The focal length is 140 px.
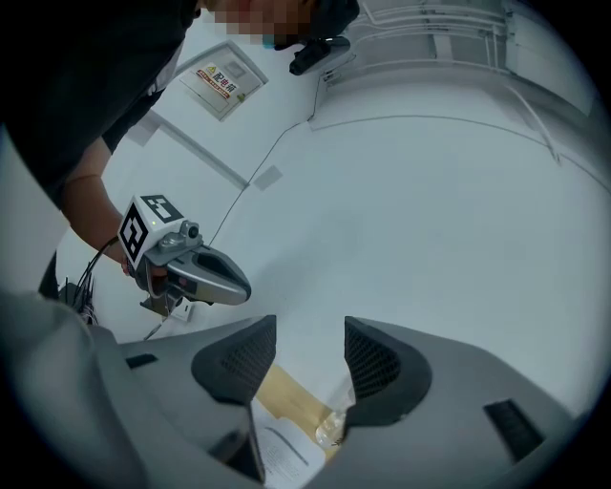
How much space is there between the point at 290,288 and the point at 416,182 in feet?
2.245

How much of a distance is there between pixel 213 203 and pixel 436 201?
46.01 inches

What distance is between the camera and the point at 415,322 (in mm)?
339

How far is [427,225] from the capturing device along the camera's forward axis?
41.3cm

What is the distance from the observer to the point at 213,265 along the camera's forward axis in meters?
0.217

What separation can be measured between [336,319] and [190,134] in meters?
1.154

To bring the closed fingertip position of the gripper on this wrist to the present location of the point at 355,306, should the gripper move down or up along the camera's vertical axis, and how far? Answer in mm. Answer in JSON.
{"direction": "down", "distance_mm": 153}

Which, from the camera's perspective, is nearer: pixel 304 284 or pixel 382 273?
pixel 382 273

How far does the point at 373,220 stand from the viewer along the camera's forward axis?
524 mm

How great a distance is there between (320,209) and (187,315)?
103.6 cm

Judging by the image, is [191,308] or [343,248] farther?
[191,308]

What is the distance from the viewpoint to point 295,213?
2.463 ft

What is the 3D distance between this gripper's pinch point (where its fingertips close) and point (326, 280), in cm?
44.4

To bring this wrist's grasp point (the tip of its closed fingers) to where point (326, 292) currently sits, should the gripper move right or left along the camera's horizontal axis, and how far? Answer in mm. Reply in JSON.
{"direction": "right", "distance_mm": 80}

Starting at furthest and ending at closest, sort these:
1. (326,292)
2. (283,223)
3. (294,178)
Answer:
1. (294,178)
2. (283,223)
3. (326,292)

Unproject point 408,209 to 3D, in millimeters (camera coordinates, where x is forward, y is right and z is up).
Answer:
(465, 375, 130)

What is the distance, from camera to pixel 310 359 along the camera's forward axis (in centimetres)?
44.2

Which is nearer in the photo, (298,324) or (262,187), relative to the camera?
(298,324)

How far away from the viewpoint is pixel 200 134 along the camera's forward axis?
1.933ft

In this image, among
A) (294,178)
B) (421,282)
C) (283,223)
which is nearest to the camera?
(421,282)

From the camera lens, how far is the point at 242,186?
940 mm

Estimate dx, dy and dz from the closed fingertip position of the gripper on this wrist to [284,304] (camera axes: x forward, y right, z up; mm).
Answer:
(475, -87, -200)

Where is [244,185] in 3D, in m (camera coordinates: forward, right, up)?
(0.947, -0.447, 0.422)

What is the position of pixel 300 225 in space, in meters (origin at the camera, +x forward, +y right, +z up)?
(0.701, -0.034, 0.092)

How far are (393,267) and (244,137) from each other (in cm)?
112.0

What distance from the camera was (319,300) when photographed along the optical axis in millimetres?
519

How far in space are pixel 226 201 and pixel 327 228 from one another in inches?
28.80
